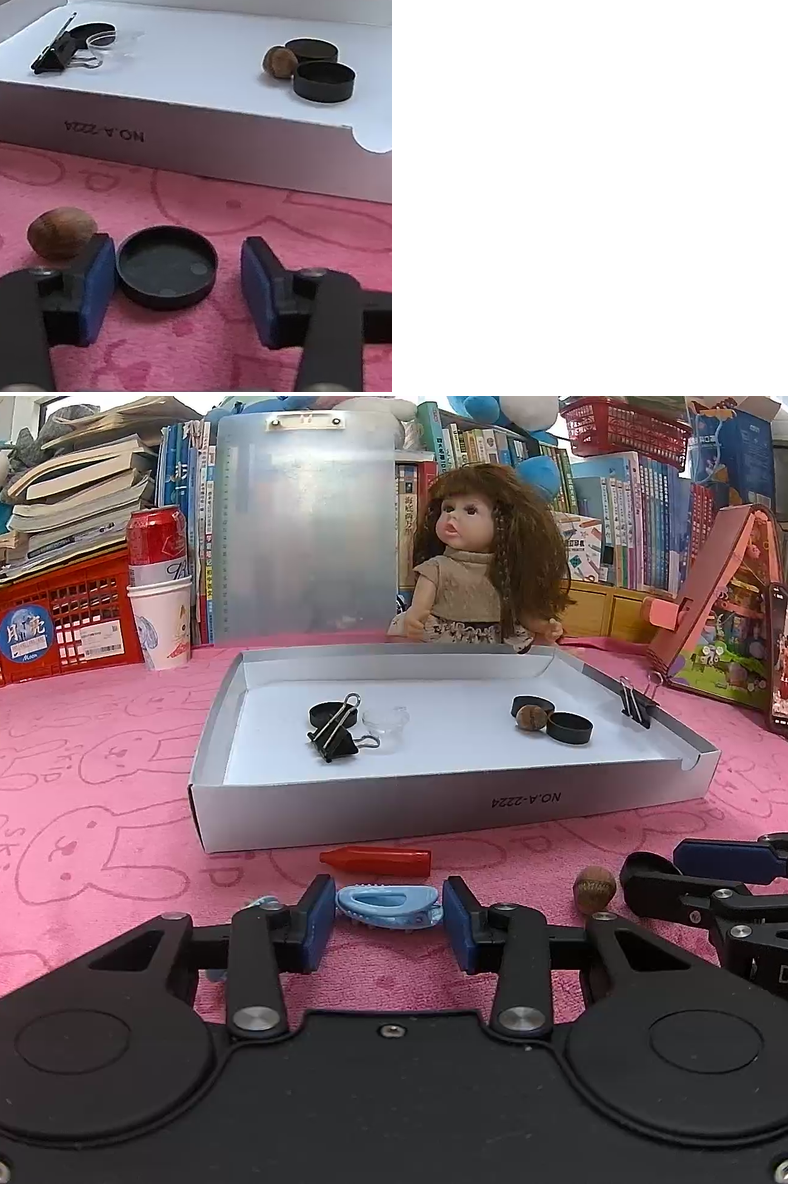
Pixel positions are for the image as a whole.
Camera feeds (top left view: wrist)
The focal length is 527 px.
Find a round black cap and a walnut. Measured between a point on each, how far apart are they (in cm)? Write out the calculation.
Round black cap: at (167, 267), depth ≈ 15.5 cm
Walnut: at (61, 233), depth ≈ 17.1 cm
Gap across the image ≈ 3.6 cm
Depth gap = 17.1 - 15.5 = 1.6 cm
Total distance = √(gap across the image² + depth gap²) = √(3.6² + 1.6²) = 3.9 cm
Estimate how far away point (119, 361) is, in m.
0.143
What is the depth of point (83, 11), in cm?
42.8
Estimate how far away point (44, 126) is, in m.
0.234
